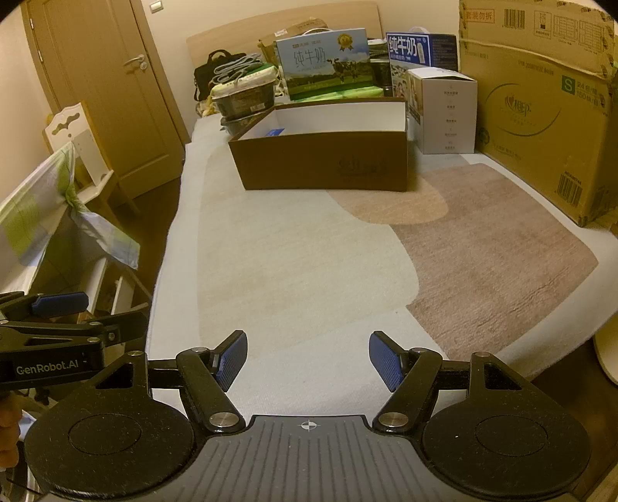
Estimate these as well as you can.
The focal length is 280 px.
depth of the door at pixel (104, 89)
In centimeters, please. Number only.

133.4

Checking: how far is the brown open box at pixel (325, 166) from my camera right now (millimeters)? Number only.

507

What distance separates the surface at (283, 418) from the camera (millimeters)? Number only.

59

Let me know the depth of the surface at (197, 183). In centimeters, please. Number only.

69.6

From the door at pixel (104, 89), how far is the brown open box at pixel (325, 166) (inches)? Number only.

77.0

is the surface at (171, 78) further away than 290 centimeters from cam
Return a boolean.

False

